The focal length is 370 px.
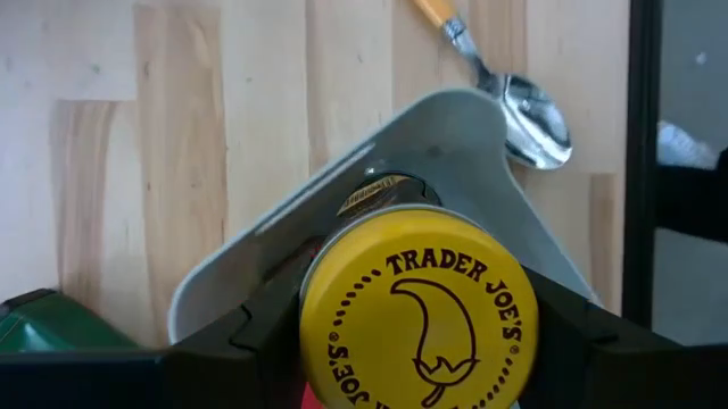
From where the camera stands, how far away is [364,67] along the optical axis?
0.20 m

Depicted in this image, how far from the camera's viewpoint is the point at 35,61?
18.3cm

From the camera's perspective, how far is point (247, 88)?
194 millimetres

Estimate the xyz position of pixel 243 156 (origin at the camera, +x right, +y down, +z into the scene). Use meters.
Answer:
(-0.066, -0.028, 0.196)

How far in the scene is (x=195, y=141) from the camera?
0.19 m

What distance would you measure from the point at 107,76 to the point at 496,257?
0.691 ft

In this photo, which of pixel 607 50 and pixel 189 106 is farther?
pixel 607 50

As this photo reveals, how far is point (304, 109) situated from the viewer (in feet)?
0.65

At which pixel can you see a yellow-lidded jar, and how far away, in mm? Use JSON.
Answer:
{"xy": [420, 320], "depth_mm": 70}

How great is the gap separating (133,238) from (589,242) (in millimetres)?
258

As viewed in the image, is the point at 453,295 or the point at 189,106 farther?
the point at 189,106

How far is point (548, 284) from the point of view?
8.4 cm

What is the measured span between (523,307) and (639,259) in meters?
0.20

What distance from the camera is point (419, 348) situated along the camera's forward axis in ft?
0.23

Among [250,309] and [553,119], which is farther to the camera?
[553,119]

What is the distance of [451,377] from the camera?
7.2 cm

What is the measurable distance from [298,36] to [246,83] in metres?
0.04

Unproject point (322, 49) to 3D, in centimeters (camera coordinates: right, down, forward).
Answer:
(-2.4, -8.5, 19.7)
